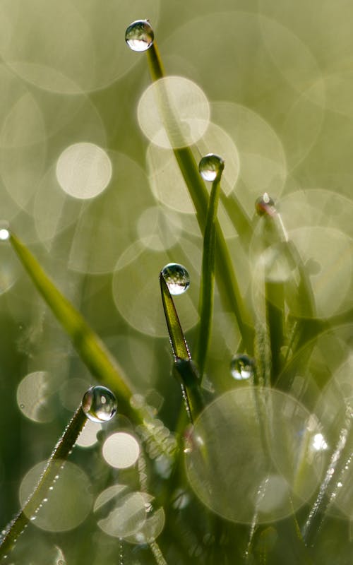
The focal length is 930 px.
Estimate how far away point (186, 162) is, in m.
0.057
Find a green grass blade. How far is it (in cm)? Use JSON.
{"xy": [207, 279], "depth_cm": 5.2}
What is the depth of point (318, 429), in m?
0.054
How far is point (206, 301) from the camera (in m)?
0.052
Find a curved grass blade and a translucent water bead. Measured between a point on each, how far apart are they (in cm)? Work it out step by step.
Curved grass blade: pixel (202, 208), depth ≈ 5.6 cm
Translucent water bead: pixel (99, 404), depth ≈ 4.7 cm
Offset across the image ≈ 1.2 cm
Depth offset = 5.6 − 4.7 = 0.9 cm
Total distance = √(offset across the image² + depth offset²) = √(1.2² + 0.9²) = 1.5 cm
